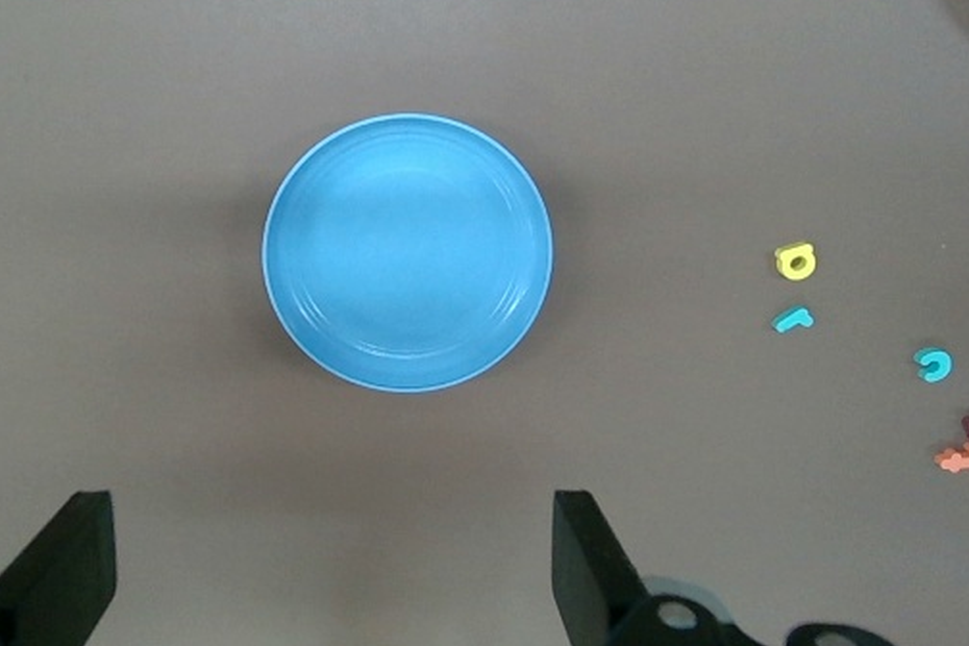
Q: Tell me the end-effector-frame translation to the blue plate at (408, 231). Measure in mm.
A: Should be 28 mm right, 26 mm up and 365 mm forward.
